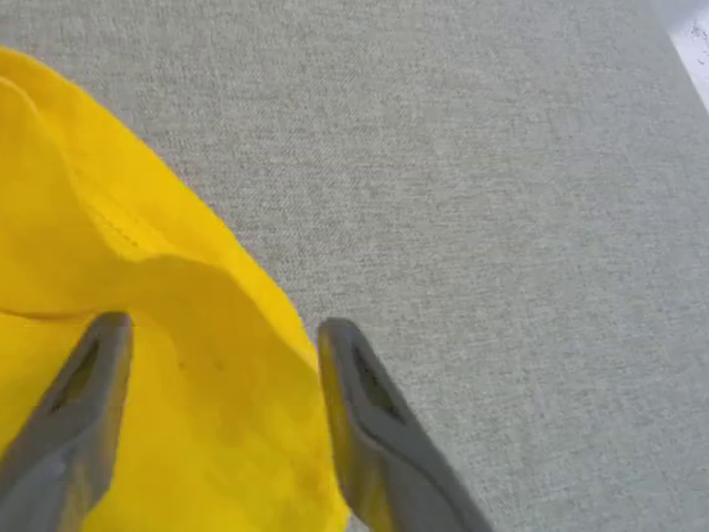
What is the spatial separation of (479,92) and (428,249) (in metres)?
0.063

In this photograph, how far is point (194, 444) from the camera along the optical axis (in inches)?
4.60

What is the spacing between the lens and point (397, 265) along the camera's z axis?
160 mm

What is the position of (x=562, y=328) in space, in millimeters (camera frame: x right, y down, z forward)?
(54, 17, 183)

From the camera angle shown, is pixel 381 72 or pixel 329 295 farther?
pixel 381 72

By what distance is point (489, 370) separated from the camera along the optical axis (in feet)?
0.535

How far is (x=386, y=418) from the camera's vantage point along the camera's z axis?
8.7 cm

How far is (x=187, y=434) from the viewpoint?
11.7 centimetres

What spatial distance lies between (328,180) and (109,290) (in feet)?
0.215

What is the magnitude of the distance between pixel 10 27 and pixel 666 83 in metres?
0.239

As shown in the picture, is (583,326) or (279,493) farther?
(583,326)

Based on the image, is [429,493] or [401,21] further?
[401,21]

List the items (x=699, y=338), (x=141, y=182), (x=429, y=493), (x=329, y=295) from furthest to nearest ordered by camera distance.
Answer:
1. (x=699, y=338)
2. (x=329, y=295)
3. (x=141, y=182)
4. (x=429, y=493)

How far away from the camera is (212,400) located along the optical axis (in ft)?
0.397

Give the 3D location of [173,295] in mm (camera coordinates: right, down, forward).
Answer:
(-35, 6, 117)

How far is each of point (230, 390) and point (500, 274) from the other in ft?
0.284

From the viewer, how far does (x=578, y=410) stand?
17.5 centimetres

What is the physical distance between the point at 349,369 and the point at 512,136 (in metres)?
0.130

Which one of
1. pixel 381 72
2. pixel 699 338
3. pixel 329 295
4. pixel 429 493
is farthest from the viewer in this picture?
pixel 699 338

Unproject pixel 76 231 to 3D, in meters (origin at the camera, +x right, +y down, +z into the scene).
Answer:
(-0.052, -0.007, 0.108)

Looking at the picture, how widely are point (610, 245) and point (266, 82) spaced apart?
117 mm

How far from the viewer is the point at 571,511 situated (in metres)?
0.160

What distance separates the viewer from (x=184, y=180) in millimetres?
134
